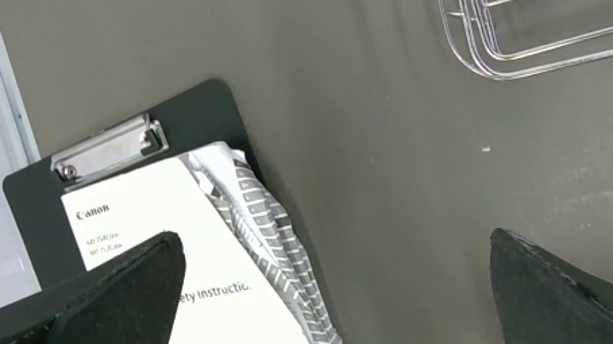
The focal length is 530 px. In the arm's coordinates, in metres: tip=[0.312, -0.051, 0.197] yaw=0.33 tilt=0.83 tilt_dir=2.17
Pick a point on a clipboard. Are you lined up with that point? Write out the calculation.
Clipboard: at (203, 116)
Going straight down, the gripper lands at: (421, 184)
Gap right in the picture: about -0.147 m
Gap up in the picture: about 0.043 m
Picture right, in the arm's axes = (cos(yaw), sin(yaw)) = (cos(0.33), sin(0.33)) = (0.946, 0.324)
Picture up, in the arm's axes = (-sin(yaw), cos(yaw)) = (-0.324, 0.946)
Move = gap right * picture right + gap up * picture up = -0.147 * (0.946, 0.324) + 0.043 * (-0.324, 0.946) = (-0.153, -0.007) m
Goal = tip + move = (0.312, -0.051) + (-0.153, -0.007) = (0.159, -0.058) m
Distance to move = sqrt((-0.153)^2 + (-0.007)^2) = 0.153 m
Lined up (within 0.02 m)? 0.153 >= 0.02, so no
